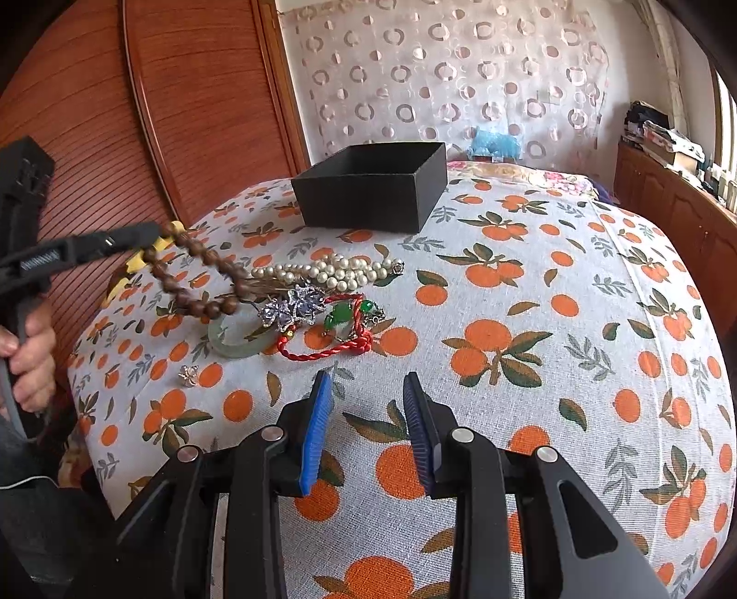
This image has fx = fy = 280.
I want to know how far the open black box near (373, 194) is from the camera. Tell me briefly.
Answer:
Roughly 9.1in from the viewpoint.
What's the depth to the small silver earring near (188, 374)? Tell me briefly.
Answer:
Close to 6.6in.
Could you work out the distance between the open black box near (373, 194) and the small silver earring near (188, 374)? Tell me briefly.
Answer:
Roughly 8.1in.
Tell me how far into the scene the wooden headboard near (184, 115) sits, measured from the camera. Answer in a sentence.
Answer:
The camera is 26.7in from the wooden headboard near (184, 115).
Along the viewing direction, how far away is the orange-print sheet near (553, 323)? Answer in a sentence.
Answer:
I'd say 5.9in.
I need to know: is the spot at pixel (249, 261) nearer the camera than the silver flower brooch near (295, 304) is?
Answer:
no
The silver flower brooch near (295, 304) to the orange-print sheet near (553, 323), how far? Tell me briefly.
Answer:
approx 6.5in
